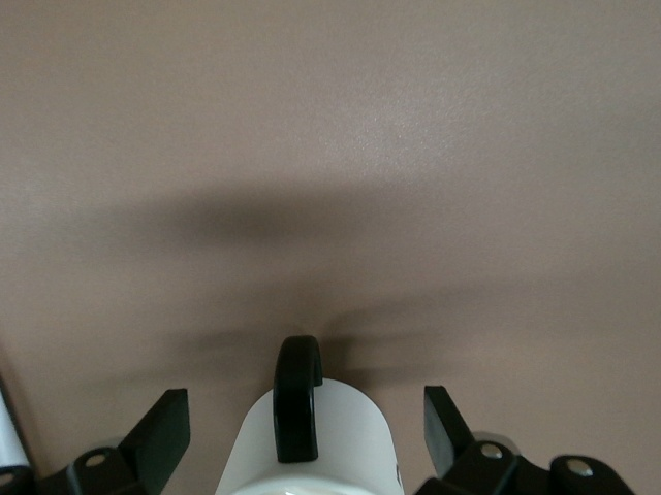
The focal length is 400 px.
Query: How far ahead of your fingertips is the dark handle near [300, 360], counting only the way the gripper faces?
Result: 0.005 m
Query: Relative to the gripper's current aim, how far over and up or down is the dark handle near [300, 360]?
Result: Left by 0.003 m and up by 0.012 m
